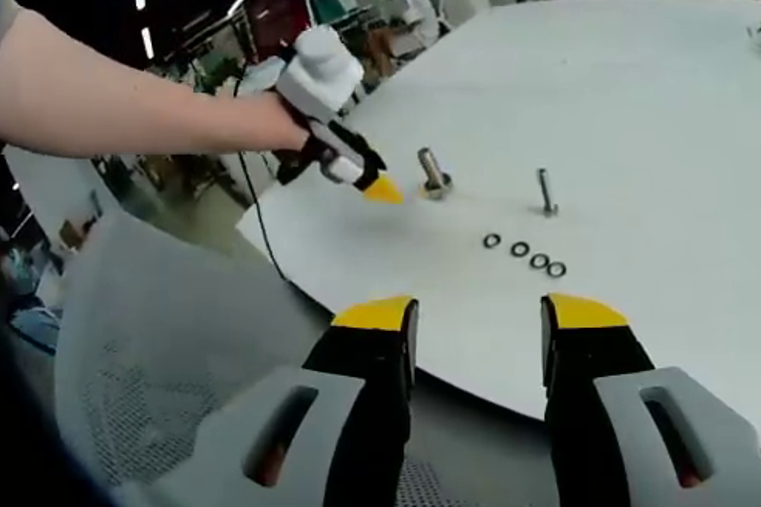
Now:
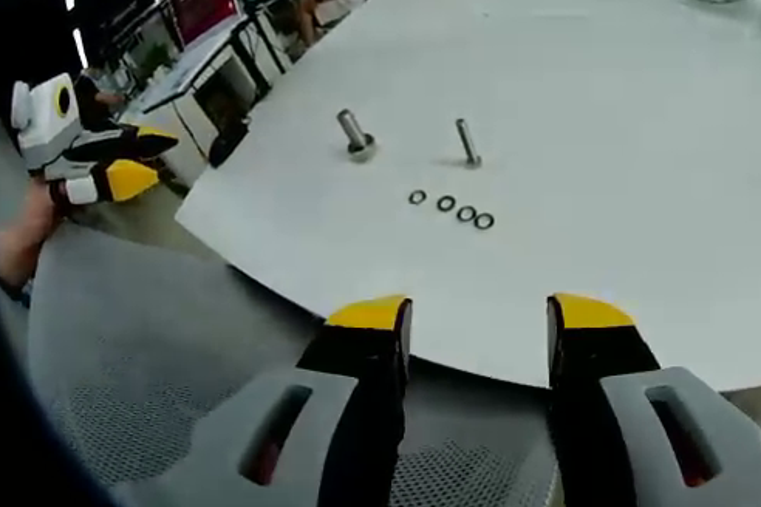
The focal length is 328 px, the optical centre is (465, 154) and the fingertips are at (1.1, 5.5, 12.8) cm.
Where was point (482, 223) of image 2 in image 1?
[554, 271]
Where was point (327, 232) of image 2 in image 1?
[397, 266]
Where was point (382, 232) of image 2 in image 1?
[454, 272]
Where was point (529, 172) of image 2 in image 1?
[604, 223]
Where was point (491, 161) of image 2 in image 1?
[566, 210]
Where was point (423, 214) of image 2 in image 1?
[495, 258]
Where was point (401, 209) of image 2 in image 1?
[474, 251]
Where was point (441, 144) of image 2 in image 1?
[519, 190]
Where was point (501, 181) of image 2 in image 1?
[576, 231]
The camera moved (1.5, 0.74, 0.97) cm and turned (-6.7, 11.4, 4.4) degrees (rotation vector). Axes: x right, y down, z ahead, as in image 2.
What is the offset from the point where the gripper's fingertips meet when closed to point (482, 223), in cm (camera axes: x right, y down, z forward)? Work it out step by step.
In image 1: (554, 271)
Lens distortion: too large to triangulate
Estimated depth ≈ 29.9 cm
Right of the camera = (x - centre x) × depth / focal length = (482 - 465) × 29.9 / 328 = 1.5 cm
Down from the camera = (y - centre y) × depth / focal length = (223 - 154) × 29.9 / 328 = 6.3 cm
Offset = (right, down, depth) - fingertips = (1.5, 6.3, 29.9) - (1.1, 5.5, 12.8) = (0.4, 0.8, 17.1) cm
Between the fingers? no
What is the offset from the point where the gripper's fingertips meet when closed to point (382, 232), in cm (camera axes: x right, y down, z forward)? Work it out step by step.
In image 1: (454, 272)
Lens distortion: too large to triangulate
Estimated depth ≈ 31.7 cm
Right of the camera ≈ -8.3 cm
Down from the camera ≈ 7.9 cm
Offset = (right, down, depth) - fingertips = (-8.3, 7.9, 31.7) - (1.1, 5.5, 12.8) = (-9.4, 2.4, 18.9) cm
Between the fingers? no
